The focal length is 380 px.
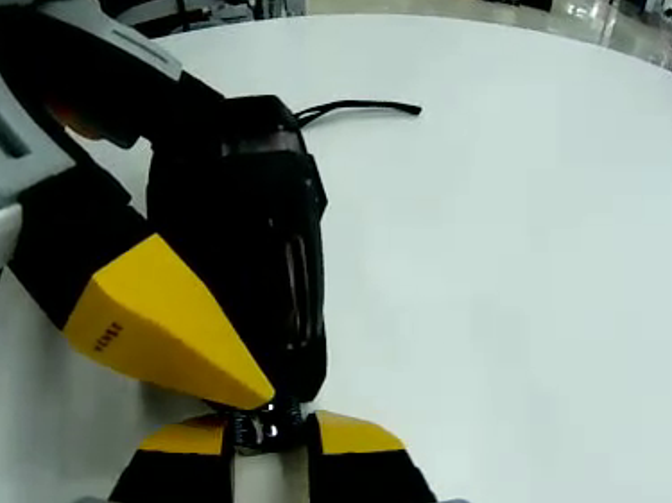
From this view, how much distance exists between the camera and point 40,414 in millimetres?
110

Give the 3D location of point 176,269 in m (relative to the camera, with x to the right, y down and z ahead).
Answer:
(-0.033, 0.004, 0.074)

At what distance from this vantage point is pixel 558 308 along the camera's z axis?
6.40 inches

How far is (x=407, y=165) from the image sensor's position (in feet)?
0.719

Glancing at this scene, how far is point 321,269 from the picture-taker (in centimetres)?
9.7

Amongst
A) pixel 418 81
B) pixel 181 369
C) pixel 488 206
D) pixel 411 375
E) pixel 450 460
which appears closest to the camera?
pixel 181 369

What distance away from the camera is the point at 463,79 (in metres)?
0.305

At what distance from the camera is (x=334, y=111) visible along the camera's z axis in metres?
0.254

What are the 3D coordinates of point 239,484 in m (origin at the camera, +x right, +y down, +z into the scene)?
(-0.030, 0.081, 0.110)

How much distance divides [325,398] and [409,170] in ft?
0.456

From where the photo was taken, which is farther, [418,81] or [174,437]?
[418,81]

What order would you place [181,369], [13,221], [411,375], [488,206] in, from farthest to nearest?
1. [488,206]
2. [411,375]
3. [181,369]
4. [13,221]

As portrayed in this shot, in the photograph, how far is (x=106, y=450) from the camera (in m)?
0.109

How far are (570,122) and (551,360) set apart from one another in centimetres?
24.0

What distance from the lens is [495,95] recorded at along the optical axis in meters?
0.292

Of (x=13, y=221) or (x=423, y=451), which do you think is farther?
(x=423, y=451)

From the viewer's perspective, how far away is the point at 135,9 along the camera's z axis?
660 mm

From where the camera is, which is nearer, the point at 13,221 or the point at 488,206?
the point at 13,221

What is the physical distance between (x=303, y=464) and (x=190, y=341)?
75mm

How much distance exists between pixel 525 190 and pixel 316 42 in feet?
0.831

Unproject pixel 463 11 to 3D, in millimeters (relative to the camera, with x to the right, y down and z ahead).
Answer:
(1225, -2082, 2756)

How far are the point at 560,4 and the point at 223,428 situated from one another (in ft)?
17.042

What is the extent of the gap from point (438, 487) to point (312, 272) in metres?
0.092
